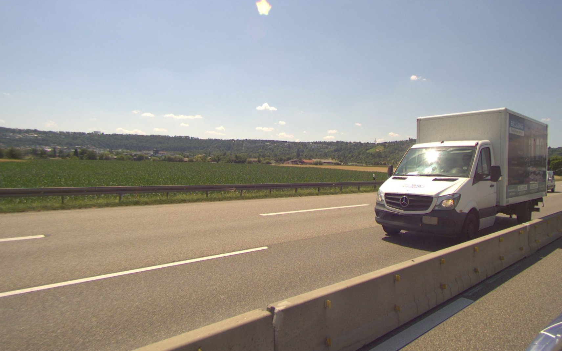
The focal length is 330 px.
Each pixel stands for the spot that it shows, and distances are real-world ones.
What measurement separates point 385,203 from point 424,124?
3.11 metres

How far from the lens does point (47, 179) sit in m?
35.1

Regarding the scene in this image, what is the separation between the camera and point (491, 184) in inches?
282

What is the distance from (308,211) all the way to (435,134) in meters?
4.94

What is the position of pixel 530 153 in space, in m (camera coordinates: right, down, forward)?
(6.79, -0.57, 8.66)

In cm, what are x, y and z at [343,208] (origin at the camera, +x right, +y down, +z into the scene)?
(247, 124, 1279)

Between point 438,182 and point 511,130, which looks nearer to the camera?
point 438,182

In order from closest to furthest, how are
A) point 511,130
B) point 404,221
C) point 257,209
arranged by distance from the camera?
point 404,221 → point 511,130 → point 257,209

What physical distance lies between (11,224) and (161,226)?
392cm

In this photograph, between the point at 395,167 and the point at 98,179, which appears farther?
the point at 98,179

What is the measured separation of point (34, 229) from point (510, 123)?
11.5m

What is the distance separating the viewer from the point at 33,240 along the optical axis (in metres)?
6.84

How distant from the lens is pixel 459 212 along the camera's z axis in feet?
20.5

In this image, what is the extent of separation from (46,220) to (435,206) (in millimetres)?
10101

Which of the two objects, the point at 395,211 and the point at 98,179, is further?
the point at 98,179

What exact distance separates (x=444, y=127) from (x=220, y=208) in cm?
806

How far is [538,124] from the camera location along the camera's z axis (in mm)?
9090

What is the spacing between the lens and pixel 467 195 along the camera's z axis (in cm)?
645

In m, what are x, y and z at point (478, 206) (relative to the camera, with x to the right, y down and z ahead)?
(4.25, 0.64, 6.90)

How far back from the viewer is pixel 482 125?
8015mm

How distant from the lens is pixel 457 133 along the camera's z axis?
8483mm

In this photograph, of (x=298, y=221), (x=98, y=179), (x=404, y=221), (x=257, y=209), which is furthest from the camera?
(x=98, y=179)

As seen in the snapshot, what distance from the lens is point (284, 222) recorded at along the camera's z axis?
368 inches
